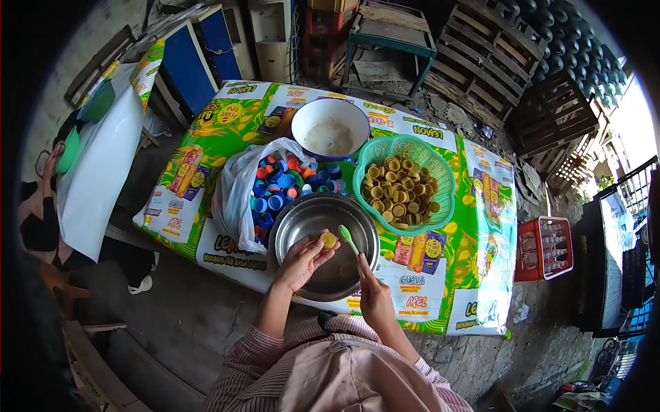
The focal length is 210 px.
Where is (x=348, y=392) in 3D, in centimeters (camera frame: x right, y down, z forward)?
(0.8, 19.5, 17.5)

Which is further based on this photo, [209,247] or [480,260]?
[480,260]

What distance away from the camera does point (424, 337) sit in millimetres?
1161

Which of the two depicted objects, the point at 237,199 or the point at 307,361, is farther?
the point at 237,199

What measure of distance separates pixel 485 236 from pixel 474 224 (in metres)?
0.05

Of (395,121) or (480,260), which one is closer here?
(480,260)

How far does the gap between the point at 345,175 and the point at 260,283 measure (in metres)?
0.35

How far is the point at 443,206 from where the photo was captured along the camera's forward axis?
0.50 m

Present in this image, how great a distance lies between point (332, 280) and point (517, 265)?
85.8cm

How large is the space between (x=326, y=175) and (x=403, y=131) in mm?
302

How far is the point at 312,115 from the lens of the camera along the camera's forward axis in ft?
1.87

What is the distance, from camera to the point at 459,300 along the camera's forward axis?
0.48m

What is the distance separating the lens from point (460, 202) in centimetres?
57.6

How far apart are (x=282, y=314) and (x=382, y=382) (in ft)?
0.69

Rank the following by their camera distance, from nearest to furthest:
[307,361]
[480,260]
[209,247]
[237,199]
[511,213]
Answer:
[307,361] < [237,199] < [209,247] < [480,260] < [511,213]

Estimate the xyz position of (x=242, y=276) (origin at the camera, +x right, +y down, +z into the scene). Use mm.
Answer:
(-243, 147, 462)

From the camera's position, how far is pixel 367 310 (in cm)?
34.2

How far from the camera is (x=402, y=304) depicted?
479 millimetres

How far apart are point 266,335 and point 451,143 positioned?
768 millimetres

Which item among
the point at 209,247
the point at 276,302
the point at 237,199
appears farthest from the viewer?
the point at 209,247

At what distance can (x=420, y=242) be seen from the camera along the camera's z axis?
1.731 feet

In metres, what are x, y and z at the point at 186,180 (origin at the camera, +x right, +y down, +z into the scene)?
(-0.478, -0.113, 0.520)

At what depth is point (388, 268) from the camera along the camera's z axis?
0.51 m
